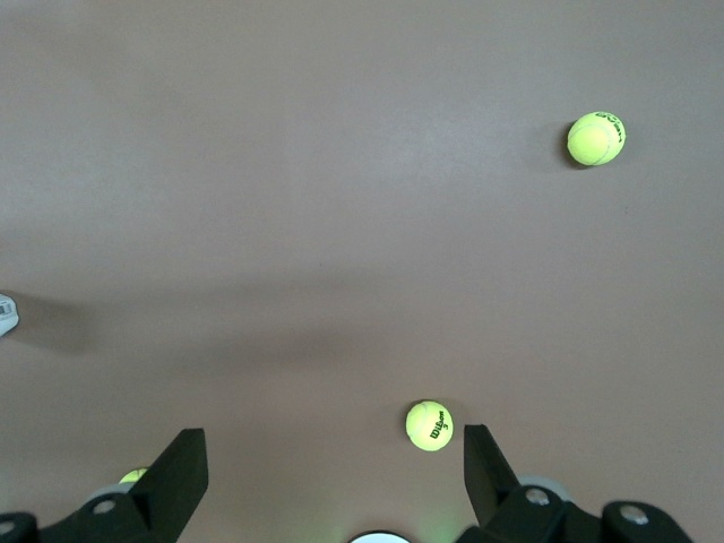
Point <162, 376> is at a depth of 0.677 metres.
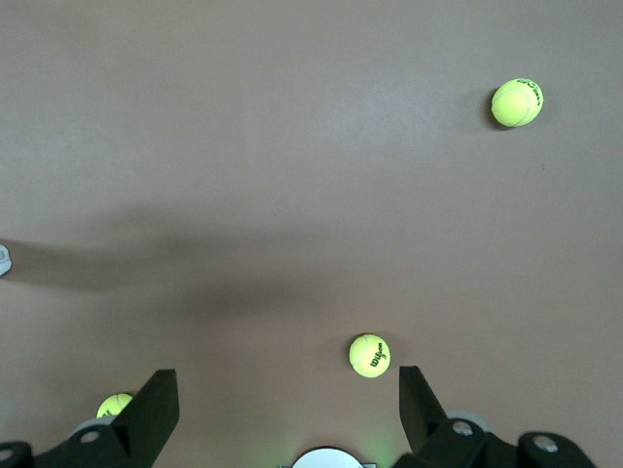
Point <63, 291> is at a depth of 0.666 metres.
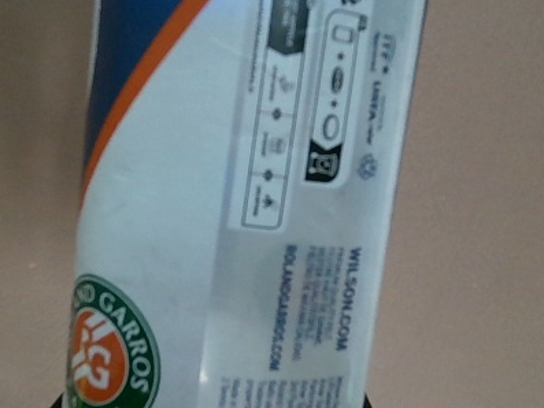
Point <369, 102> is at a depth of 0.102 metres.
